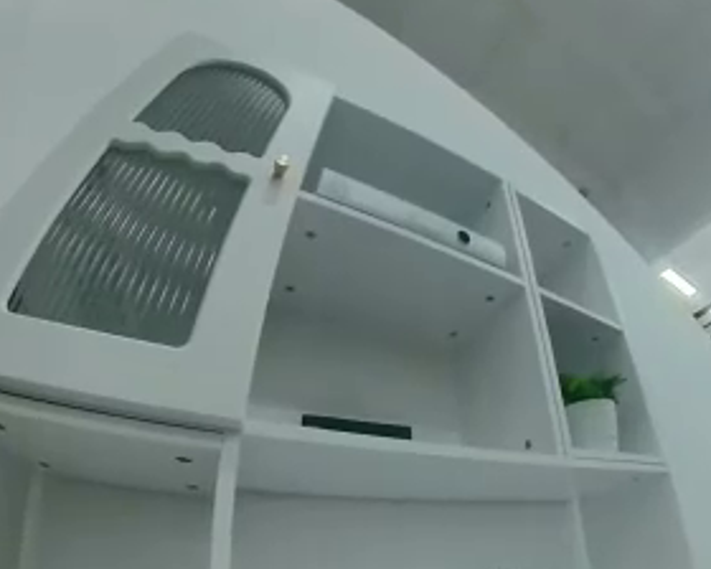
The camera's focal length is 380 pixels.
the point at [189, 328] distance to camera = 14.4 inches
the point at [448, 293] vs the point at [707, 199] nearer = the point at [448, 293]
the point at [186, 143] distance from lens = 20.0 inches
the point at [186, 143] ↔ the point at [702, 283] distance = 223.6 inches
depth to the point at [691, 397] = 45.1 inches
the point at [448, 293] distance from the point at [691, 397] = 54.6 inches
